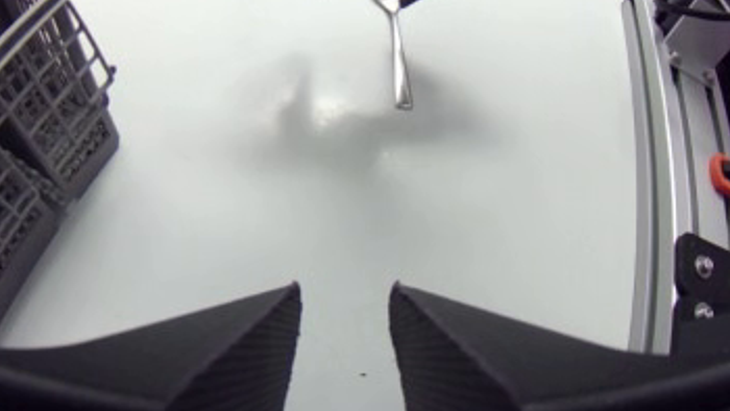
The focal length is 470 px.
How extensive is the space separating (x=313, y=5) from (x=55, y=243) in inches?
9.27

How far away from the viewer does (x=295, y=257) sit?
23.8 cm

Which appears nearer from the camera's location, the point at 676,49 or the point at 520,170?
the point at 520,170

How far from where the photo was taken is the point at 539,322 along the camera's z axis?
0.800ft

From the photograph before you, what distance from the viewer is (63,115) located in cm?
18.3

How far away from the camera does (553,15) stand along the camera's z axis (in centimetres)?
36.4

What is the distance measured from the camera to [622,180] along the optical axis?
298 mm

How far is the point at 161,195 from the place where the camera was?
0.786 feet

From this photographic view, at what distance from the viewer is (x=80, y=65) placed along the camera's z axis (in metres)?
0.180

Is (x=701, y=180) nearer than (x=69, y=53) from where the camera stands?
No

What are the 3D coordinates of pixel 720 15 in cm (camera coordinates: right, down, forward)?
(27.4, -13.8, 26.3)

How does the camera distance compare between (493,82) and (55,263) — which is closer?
(55,263)

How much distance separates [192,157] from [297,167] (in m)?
0.060

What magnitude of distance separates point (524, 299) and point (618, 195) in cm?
11.2

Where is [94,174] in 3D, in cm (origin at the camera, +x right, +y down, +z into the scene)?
(-15.1, -1.6, 23.4)

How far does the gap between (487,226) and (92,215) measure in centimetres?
22.1

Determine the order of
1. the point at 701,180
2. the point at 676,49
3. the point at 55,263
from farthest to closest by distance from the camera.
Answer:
the point at 676,49, the point at 701,180, the point at 55,263

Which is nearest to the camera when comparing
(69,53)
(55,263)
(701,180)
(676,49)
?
(69,53)

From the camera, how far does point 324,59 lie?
298 millimetres

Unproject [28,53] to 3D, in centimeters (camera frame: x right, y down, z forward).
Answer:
(-13.1, -5.8, 14.3)

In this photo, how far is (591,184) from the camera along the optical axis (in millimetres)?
291

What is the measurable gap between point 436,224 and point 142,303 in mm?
162

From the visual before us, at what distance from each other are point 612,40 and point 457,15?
15.5 centimetres
